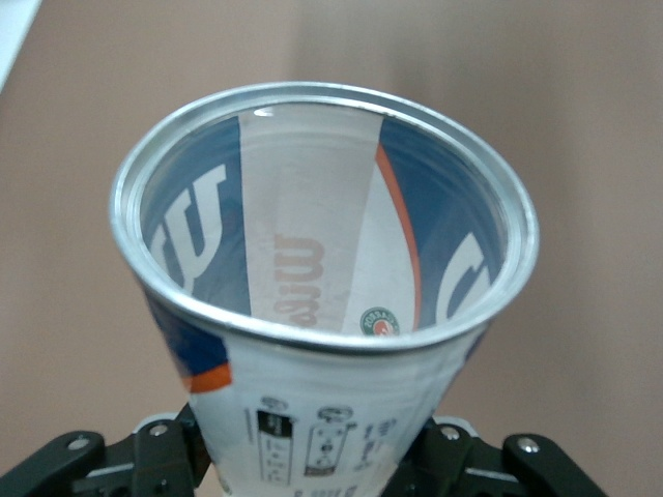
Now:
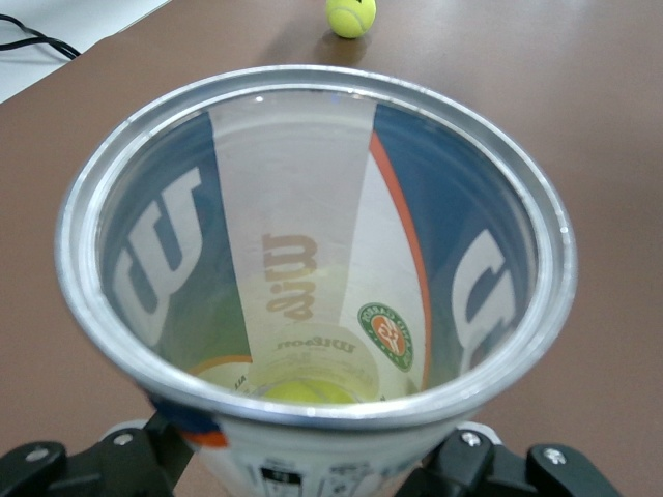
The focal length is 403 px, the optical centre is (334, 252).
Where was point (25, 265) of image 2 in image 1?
hidden
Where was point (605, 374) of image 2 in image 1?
[571, 174]
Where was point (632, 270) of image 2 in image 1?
[594, 86]
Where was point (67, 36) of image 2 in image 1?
out of view
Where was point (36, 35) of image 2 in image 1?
out of view
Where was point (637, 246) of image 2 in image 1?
[599, 62]
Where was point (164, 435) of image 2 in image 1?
on the gripper
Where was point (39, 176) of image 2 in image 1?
[96, 123]
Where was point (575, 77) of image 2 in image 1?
out of view
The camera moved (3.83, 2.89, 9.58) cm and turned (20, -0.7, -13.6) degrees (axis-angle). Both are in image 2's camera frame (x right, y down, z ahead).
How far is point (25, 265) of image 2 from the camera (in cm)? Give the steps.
Same point in image 1: hidden, so can't triangulate
Depth ≈ 29.0 cm
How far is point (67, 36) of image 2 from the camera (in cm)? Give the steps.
Same point in image 1: out of view, so can't triangulate
Depth ≈ 51.3 cm
